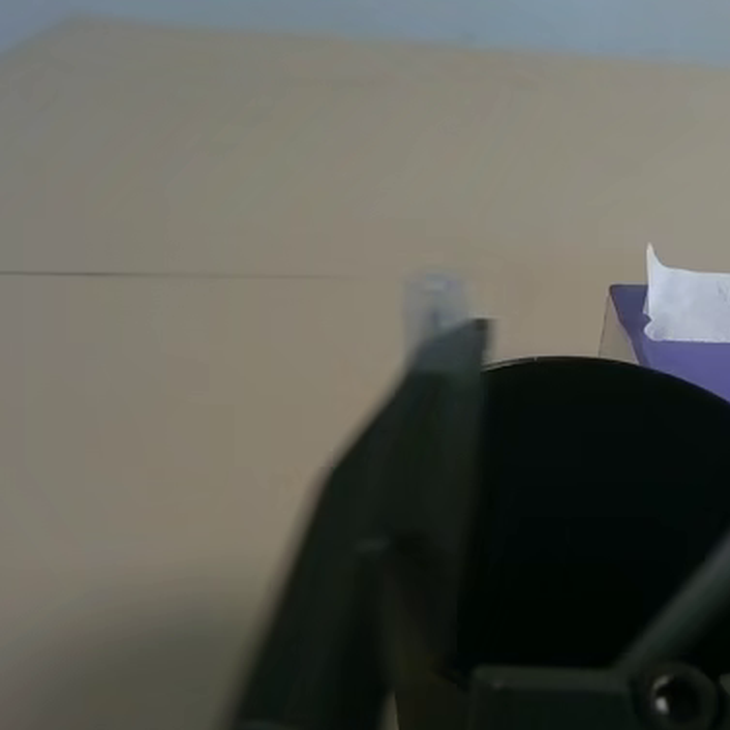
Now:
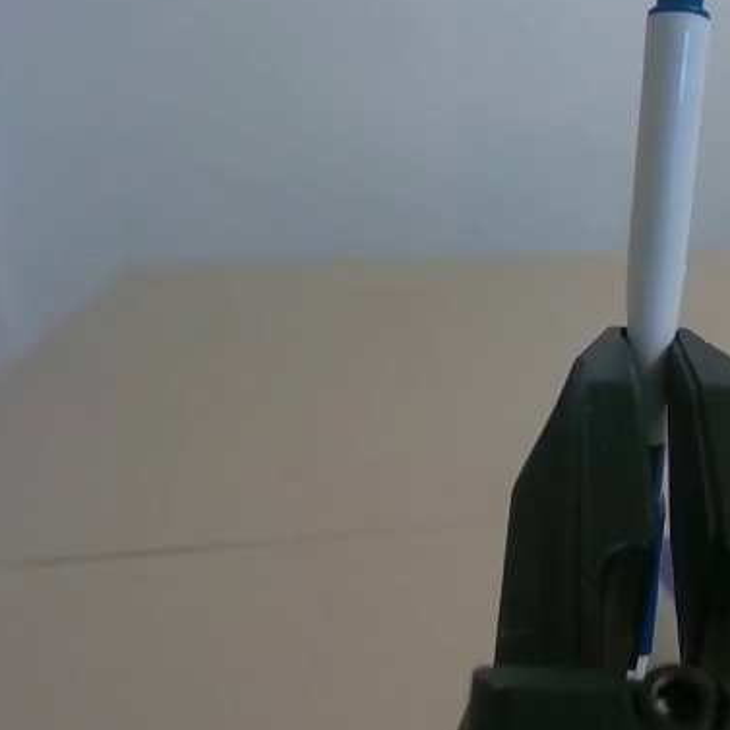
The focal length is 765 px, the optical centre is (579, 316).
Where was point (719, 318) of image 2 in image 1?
[711, 130]
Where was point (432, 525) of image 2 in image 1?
[375, 281]
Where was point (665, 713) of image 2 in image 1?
on the gripper
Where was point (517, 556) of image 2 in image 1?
on the gripper
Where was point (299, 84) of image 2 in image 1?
out of view
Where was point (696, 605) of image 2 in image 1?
on the gripper
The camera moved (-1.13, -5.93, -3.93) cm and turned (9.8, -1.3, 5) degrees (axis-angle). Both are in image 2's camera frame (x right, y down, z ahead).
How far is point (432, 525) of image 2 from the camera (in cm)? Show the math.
In image 1: (375, 281)
Lens distortion: small
Corrected for the turn = (375, 281) rotated by (-9.8, 1.3, -5) degrees = (395, 429)
Disparity in y = 429 - 525 = -96 px
Pixels from centre = 429 - 316 = 113 px
Depth = (focal length * move down - pixels from centre * move ahead) / disparity = (765 * (-5.93) - 113 * (-3.93)) / (-96) = (-4536.45 - (-444.09)) / (-96) = -4092.36 / (-96) = 42.6 cm
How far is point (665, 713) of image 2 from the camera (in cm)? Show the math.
In image 1: it moves with the camera, so can't triangulate
Depth: about 5.9 cm
